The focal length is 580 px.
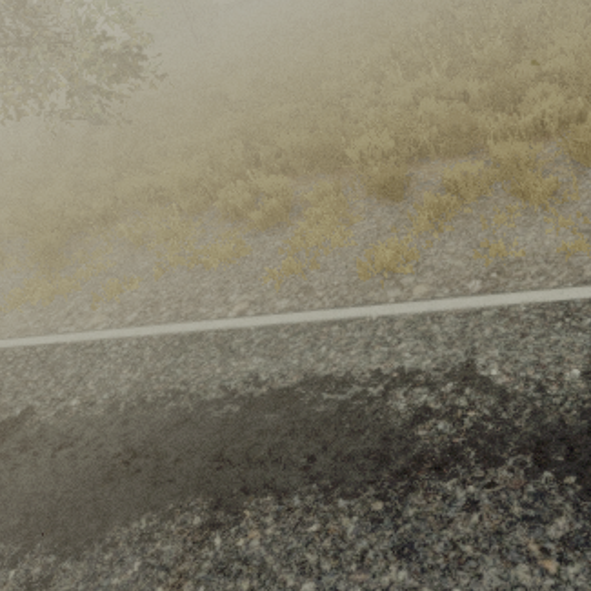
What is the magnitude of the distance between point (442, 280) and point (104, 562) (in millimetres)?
3415

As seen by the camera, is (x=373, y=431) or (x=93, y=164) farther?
(x=93, y=164)

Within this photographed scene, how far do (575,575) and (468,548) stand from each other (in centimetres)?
54

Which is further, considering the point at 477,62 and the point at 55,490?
the point at 477,62

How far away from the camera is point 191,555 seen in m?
3.87

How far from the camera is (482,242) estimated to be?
563 cm

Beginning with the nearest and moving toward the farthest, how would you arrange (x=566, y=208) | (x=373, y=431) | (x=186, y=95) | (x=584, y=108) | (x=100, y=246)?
(x=373, y=431) → (x=566, y=208) → (x=584, y=108) → (x=100, y=246) → (x=186, y=95)

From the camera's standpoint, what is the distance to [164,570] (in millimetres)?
3864

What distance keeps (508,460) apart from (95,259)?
23.2ft

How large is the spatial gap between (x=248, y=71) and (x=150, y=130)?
11.4ft

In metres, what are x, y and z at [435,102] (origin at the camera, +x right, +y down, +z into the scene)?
(2.18, -3.01, 8.52)

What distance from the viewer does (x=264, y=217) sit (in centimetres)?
773

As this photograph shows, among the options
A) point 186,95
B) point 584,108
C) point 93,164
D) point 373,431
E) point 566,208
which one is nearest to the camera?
point 373,431

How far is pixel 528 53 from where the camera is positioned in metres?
9.27

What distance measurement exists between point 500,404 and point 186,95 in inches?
584

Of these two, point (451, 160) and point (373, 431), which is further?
point (451, 160)

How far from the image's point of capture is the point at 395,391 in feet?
14.1

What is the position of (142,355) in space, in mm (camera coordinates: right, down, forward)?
(-1450, 532, 6048)

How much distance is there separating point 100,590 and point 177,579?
51cm

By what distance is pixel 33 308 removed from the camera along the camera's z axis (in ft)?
27.5

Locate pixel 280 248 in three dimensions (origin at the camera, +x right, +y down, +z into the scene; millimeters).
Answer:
(-144, -604, 7012)

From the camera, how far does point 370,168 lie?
7677 millimetres

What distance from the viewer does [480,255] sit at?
17.9 feet
